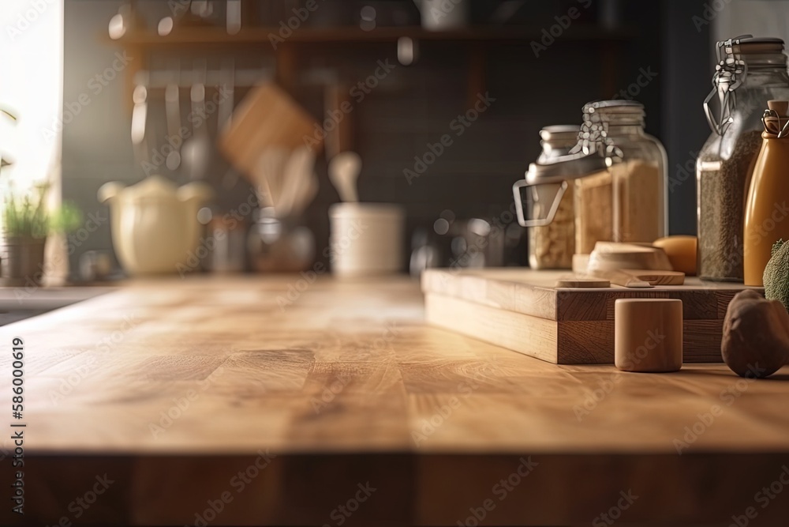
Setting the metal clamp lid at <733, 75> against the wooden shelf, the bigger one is the wooden shelf.
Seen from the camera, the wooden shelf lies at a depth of 254 cm.
